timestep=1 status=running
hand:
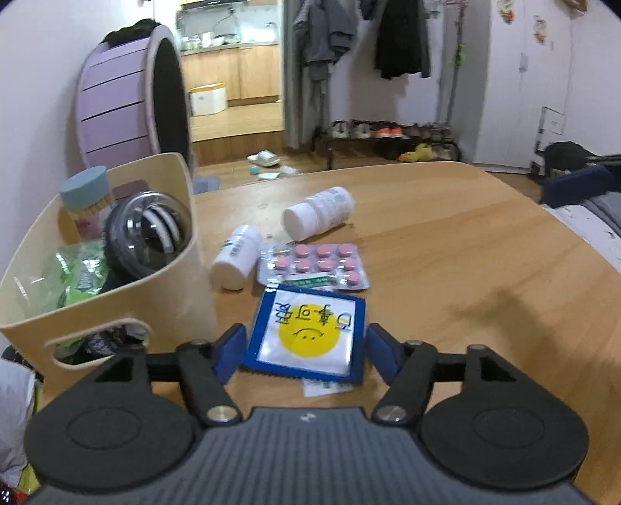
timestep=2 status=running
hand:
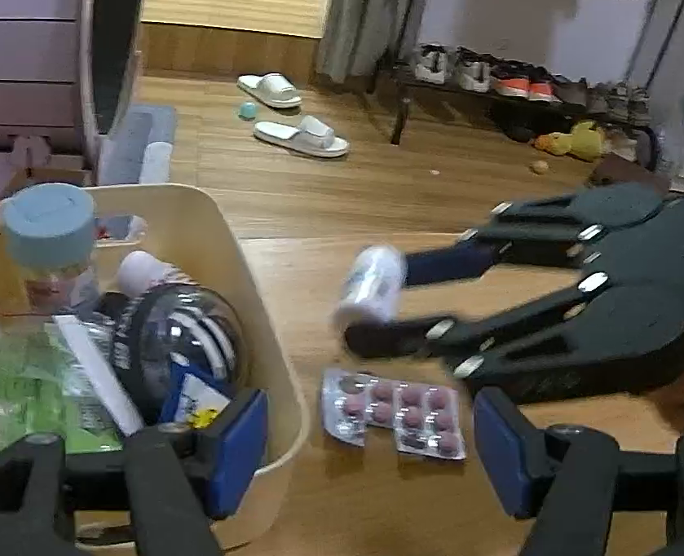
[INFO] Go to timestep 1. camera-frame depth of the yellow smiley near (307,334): 0.159 metres
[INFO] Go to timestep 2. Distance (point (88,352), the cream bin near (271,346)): 0.079 metres
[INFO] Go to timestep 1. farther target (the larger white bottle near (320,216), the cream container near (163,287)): the larger white bottle
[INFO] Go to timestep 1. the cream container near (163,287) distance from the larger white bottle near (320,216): 0.145 metres
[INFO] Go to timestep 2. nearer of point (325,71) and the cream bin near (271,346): the cream bin near (271,346)
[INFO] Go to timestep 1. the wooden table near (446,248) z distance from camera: 0.237 metres
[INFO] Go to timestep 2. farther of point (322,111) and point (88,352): point (322,111)
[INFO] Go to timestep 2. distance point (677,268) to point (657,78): 2.202 metres
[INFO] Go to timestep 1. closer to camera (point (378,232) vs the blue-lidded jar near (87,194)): the blue-lidded jar near (87,194)
